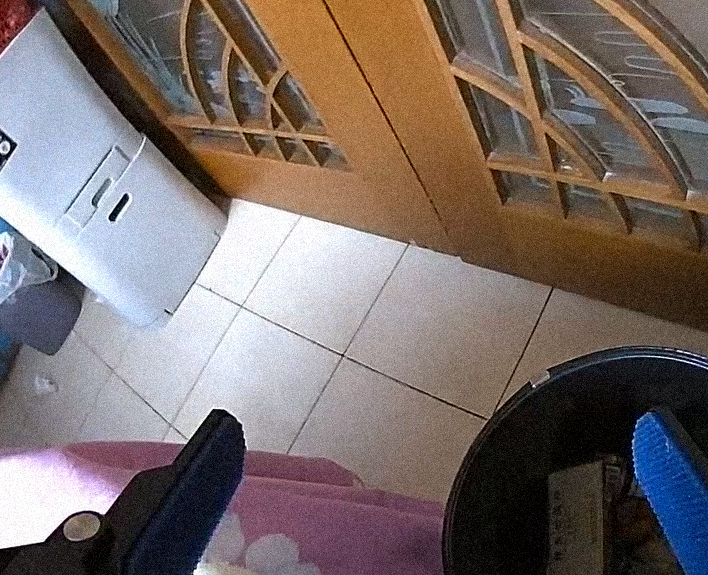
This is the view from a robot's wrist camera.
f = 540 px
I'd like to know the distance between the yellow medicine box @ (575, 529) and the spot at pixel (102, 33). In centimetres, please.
113.0
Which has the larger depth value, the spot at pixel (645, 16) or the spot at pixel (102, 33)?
spot at pixel (102, 33)
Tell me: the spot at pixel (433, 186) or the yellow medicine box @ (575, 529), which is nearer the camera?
yellow medicine box @ (575, 529)
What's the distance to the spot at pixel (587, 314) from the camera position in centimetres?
77.7
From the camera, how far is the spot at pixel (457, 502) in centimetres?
28.7
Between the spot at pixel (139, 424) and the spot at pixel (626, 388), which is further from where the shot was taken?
spot at pixel (139, 424)
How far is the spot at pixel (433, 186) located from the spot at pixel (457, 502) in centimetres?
54.7
